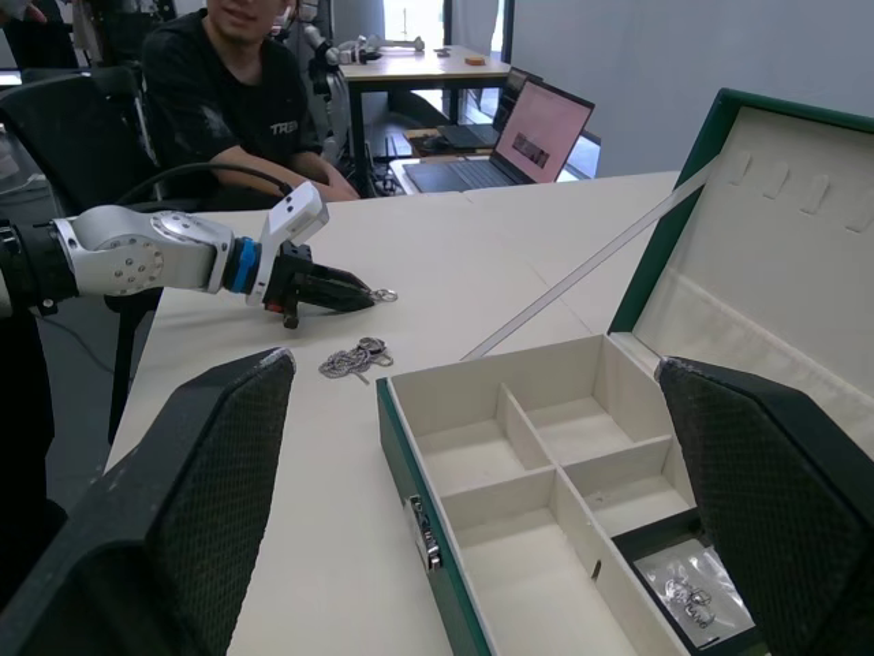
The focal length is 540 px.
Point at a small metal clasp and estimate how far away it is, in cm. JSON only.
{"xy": [419, 525], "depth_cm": 25.1}
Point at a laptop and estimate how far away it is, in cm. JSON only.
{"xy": [548, 122], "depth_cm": 115.7}
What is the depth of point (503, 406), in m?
0.361
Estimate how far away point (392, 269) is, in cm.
58.2
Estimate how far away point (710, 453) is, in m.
0.086
